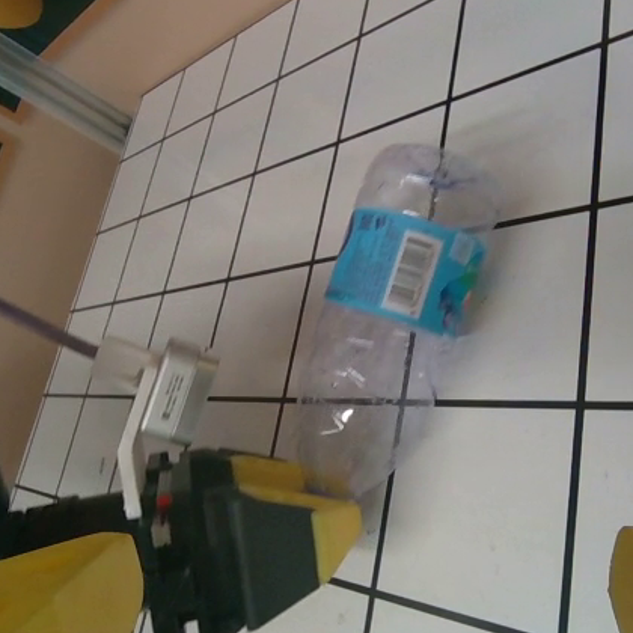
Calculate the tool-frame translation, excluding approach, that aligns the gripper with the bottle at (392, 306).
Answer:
1.1 cm to the right, then 3.3 cm down
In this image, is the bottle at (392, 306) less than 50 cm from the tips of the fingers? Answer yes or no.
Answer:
Yes
